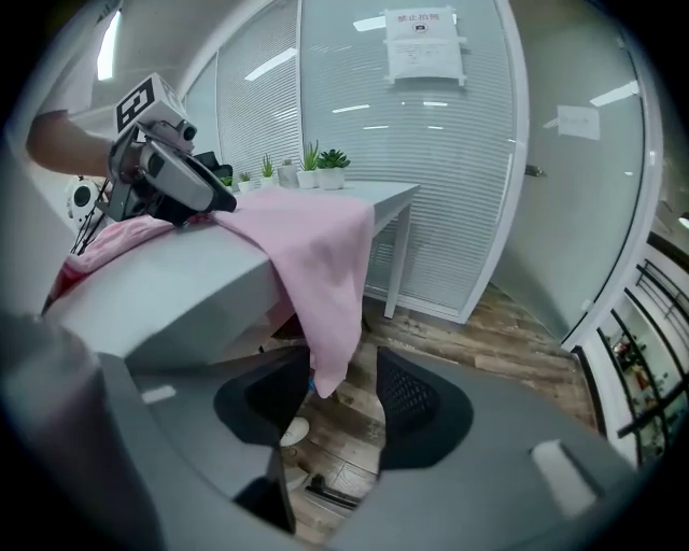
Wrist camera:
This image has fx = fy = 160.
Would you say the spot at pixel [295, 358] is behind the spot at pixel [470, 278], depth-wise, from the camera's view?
No.
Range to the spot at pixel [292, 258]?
7.4 cm.
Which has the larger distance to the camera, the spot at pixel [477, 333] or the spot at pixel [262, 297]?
The spot at pixel [477, 333].
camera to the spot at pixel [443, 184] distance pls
63.0 cm.
